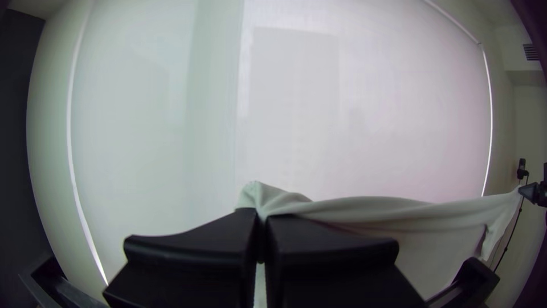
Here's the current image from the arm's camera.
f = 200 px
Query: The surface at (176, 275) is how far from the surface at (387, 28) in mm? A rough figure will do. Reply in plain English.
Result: approx 662 mm
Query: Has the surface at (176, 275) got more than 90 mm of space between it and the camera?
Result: No.
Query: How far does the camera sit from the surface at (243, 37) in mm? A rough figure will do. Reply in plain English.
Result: 419 mm.
